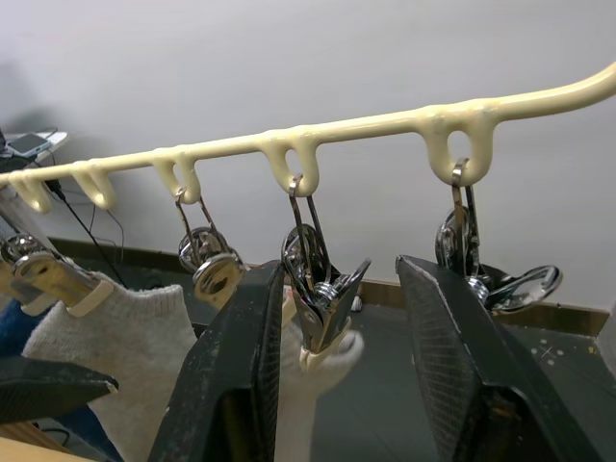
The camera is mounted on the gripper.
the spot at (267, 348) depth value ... 2.7 in
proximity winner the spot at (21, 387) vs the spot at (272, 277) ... The spot at (272, 277)
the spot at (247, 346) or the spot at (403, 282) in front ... The spot at (247, 346)
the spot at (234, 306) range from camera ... 3.0 in
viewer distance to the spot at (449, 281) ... 3.1 in
